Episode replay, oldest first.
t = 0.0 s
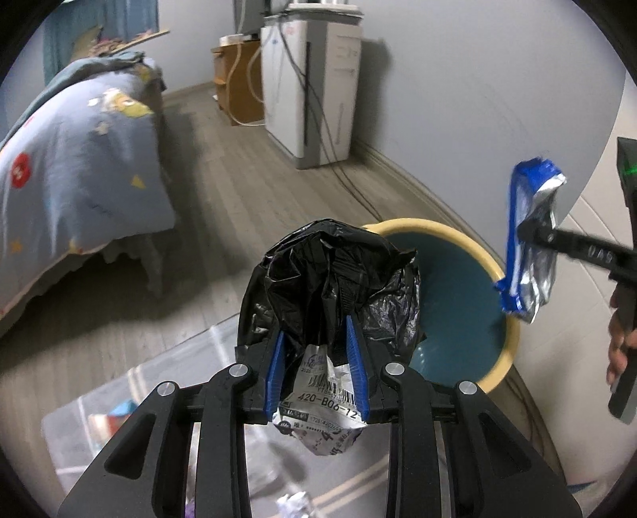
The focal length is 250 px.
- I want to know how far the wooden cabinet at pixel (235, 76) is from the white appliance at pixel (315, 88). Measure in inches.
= 26
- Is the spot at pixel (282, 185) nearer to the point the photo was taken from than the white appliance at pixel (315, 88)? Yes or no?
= No
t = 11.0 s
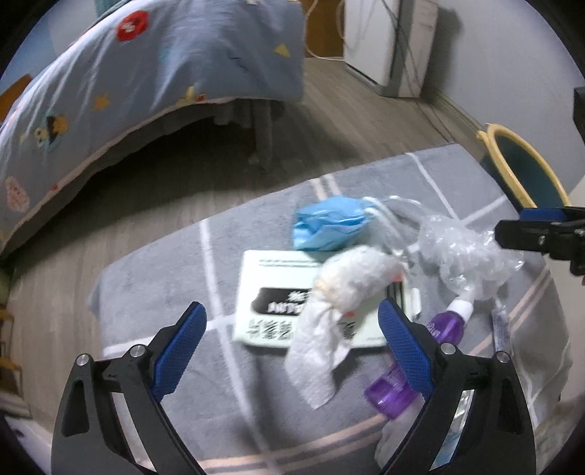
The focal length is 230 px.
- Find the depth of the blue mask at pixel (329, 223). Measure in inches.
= 6
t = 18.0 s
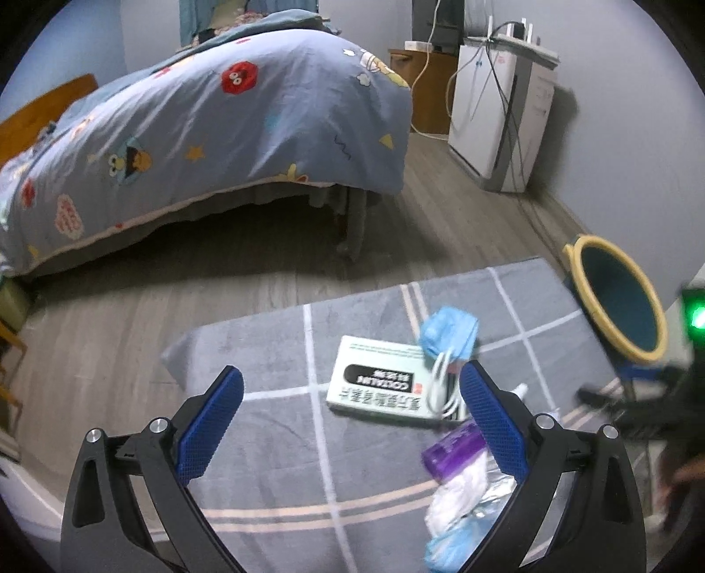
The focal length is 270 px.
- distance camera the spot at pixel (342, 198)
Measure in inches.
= 24
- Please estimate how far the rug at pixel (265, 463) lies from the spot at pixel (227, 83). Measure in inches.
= 24
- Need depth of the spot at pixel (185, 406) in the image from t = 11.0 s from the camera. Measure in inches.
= 5
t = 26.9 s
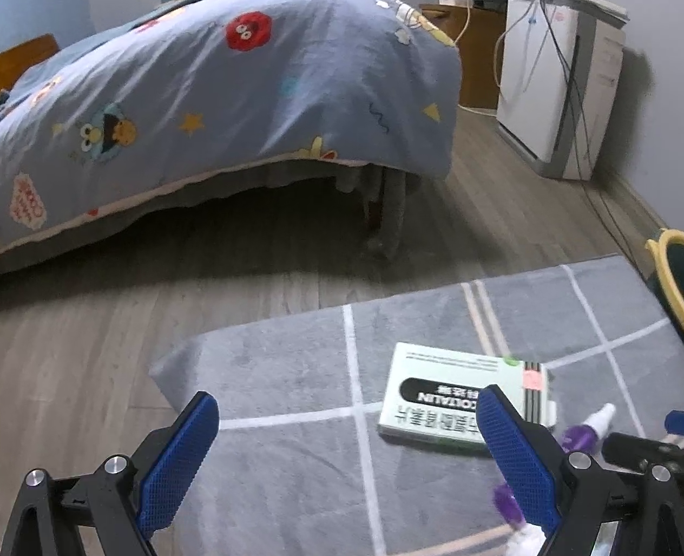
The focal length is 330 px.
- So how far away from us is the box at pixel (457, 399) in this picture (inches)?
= 9
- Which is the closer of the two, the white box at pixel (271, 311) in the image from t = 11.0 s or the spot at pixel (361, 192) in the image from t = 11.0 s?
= white box at pixel (271, 311) in the image from t = 11.0 s
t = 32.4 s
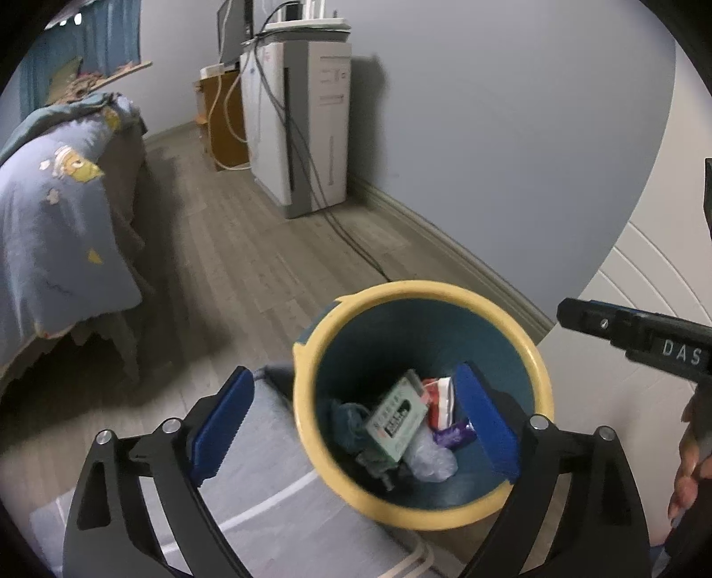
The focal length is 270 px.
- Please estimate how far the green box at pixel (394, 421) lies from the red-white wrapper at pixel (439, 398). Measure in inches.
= 3
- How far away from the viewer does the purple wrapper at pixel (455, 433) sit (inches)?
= 13
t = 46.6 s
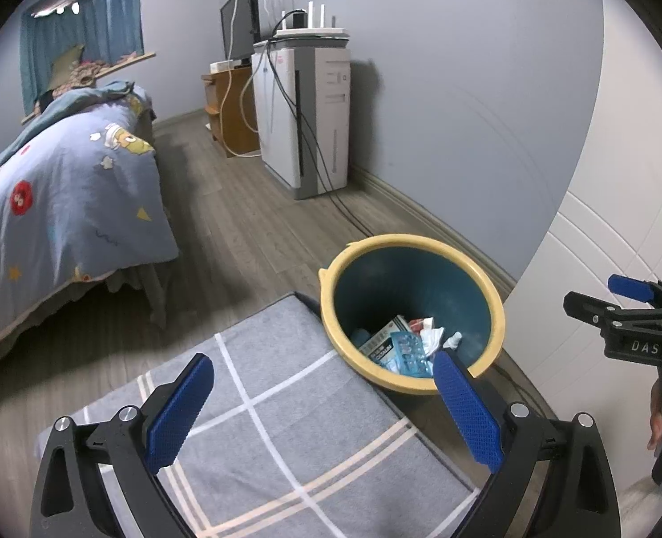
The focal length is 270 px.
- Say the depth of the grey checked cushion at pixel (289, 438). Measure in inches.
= 10
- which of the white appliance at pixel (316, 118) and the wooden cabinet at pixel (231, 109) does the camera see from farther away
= wooden cabinet
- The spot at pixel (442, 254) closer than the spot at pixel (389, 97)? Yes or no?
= Yes
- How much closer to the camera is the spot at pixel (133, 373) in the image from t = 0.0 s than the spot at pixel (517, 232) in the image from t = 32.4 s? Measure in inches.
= 12
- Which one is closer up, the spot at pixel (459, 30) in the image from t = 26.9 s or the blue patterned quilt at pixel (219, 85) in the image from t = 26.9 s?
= blue patterned quilt at pixel (219, 85) in the image from t = 26.9 s
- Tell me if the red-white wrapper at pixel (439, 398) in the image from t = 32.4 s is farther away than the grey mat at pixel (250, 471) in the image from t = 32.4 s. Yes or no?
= Yes
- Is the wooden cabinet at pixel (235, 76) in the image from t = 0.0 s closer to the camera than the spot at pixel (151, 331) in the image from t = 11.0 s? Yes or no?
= No
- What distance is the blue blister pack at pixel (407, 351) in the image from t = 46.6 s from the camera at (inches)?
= 18
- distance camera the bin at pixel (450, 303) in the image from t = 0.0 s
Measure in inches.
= 15
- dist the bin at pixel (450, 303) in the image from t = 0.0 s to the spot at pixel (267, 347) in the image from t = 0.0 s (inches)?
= 16
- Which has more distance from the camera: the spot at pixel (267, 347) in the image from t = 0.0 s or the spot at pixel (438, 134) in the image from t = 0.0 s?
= spot at pixel (438, 134) in the image from t = 0.0 s
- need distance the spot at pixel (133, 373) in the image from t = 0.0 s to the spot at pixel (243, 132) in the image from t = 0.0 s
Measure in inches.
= 49
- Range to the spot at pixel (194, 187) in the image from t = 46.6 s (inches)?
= 45
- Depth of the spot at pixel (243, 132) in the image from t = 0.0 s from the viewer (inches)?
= 44
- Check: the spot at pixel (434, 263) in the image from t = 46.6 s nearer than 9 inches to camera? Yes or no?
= No
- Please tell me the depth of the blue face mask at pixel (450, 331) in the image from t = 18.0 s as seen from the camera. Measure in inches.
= 10
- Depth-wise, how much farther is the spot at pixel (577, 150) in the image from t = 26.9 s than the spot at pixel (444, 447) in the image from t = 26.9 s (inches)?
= 23
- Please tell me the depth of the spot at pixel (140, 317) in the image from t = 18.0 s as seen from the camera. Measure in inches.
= 22
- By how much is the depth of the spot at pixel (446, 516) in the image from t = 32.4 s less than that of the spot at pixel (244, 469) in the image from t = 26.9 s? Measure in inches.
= 2
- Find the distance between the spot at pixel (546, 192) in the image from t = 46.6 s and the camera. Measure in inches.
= 18
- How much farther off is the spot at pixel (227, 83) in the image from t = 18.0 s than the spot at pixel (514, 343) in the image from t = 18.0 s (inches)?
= 4
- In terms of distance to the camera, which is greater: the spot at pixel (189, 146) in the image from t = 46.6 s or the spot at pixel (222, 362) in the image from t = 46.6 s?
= spot at pixel (189, 146) in the image from t = 46.6 s
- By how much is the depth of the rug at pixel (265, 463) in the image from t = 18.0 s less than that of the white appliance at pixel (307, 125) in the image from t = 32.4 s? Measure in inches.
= 18
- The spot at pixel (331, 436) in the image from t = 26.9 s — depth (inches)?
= 9
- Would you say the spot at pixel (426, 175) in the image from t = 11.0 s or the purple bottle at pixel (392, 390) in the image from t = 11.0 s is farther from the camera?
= spot at pixel (426, 175) in the image from t = 11.0 s
